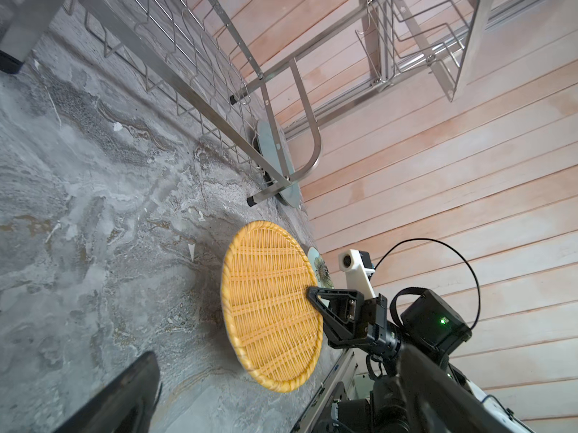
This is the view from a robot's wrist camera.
> If you read the photo like a line of Hebrew text, does the dish rack at (152, 33) come after or before the middle?
after
> For the quickest grab of the dish rack at (152, 33), should the gripper parked at the right or left edge of the picture be used?
left
